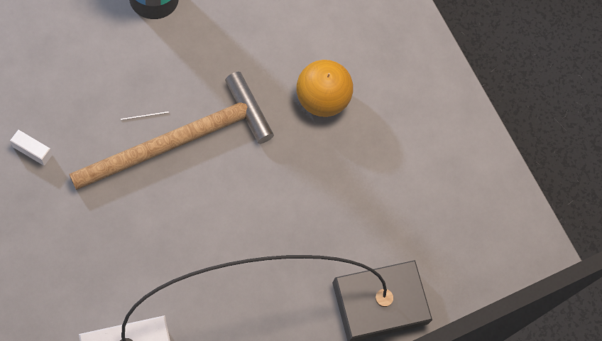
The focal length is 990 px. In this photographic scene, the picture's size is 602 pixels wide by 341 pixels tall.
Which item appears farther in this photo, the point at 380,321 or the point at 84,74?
the point at 84,74

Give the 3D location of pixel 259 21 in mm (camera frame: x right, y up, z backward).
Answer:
(-64, 229, -1530)

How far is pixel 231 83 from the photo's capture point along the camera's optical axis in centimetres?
146.3

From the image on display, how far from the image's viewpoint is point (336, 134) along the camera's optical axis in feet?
4.845

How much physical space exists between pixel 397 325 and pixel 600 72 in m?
1.290

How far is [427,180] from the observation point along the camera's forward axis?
4.808 ft

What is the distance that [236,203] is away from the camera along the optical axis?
1.423m

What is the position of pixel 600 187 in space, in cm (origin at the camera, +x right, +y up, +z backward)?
(69.3, -3.9, -229.5)

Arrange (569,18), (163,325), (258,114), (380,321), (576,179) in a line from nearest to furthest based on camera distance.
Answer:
(163,325) → (380,321) → (258,114) → (576,179) → (569,18)

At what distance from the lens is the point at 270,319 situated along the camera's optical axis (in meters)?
1.369

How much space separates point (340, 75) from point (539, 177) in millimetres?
1004

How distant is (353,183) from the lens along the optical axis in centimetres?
145.2

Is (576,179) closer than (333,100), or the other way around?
(333,100)

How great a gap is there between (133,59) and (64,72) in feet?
0.337

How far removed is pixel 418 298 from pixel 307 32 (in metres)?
0.450

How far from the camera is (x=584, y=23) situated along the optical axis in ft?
8.027

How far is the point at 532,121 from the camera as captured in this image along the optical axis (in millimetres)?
2337
